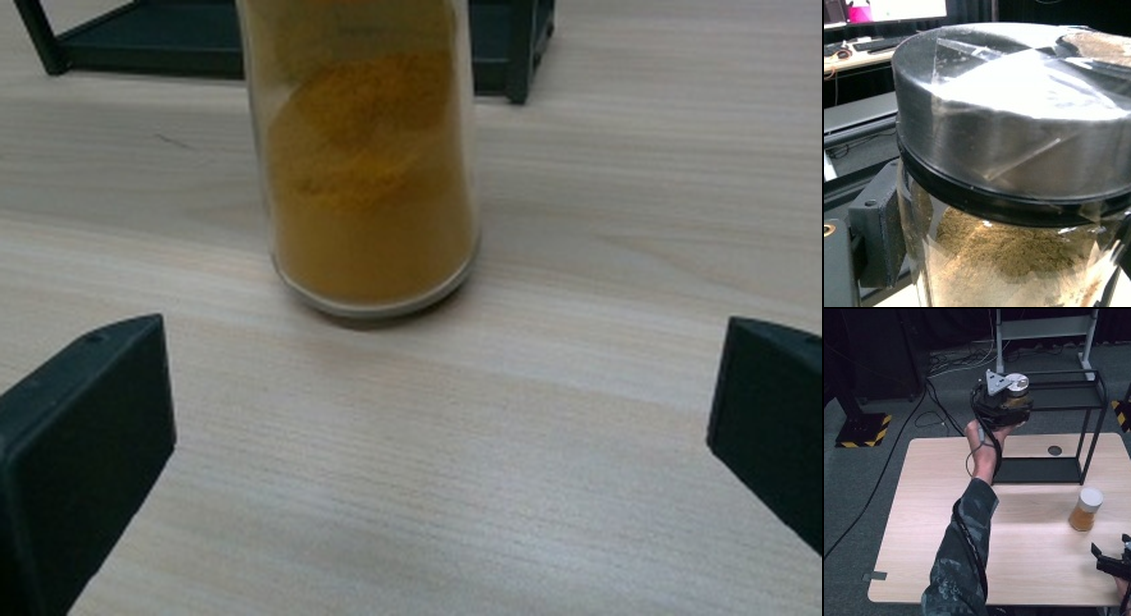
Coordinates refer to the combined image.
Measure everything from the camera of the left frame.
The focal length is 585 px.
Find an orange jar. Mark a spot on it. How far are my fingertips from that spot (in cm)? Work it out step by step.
Where the fingertips would meet: pixel (431, 329), depth ≈ 11.2 cm
Orange jar: pixel (367, 135), depth ≈ 19.7 cm
Ahead = object depth - fingertip depth = 19.7 - 11.2 = 8.5 cm
Right of the fingertips ≈ -1.5 cm
Down from the fingertips ≈ -6.0 cm
Distance = √(ahead² + right² + down²) = √(8.5² + (-1.5)² + (-6.0)²) = 10.5 cm
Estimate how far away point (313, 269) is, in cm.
23.1
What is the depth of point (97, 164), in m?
0.361
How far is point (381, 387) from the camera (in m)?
0.216
